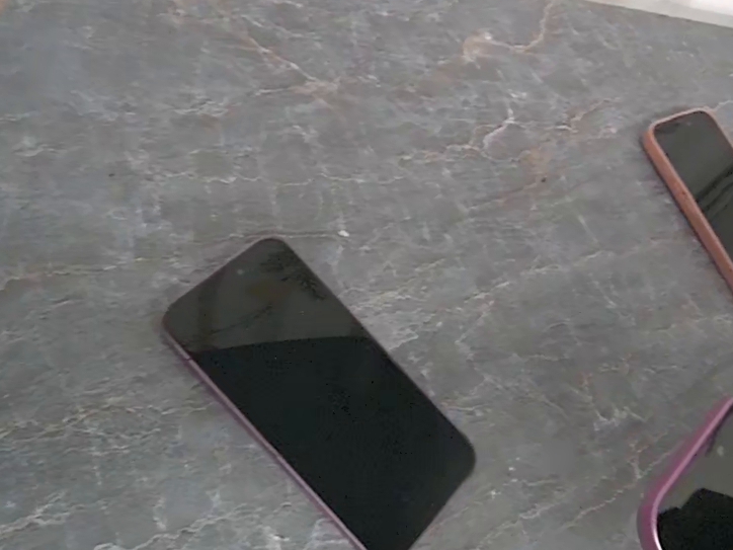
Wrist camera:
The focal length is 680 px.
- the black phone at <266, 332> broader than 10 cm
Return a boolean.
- false
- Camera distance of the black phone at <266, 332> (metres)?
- Around 0.307 m.
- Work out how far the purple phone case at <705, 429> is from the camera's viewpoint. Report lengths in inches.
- 9.5 in or so.
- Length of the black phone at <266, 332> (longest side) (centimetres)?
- It's 14.4 cm long.
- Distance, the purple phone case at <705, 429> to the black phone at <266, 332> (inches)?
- Just about 7.5 in.
